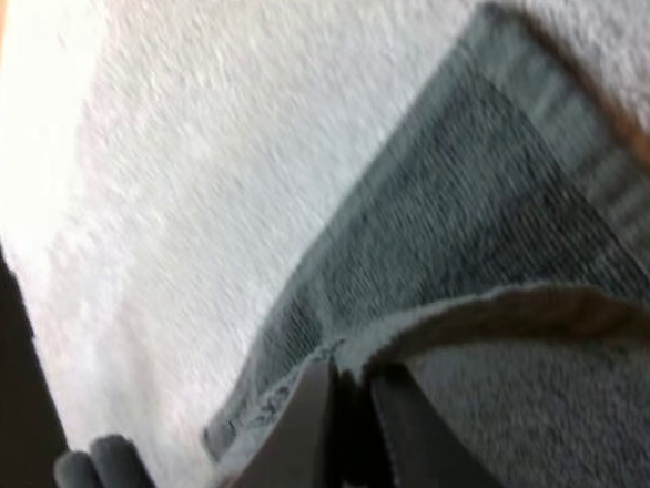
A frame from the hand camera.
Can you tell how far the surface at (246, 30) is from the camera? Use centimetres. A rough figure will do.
23 cm
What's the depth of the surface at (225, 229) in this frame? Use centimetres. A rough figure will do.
27 cm
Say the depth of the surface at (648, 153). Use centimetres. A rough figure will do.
13 cm
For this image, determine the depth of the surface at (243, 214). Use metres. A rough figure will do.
0.26 m
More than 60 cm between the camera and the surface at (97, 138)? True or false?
false
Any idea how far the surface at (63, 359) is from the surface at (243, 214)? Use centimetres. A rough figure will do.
34 cm
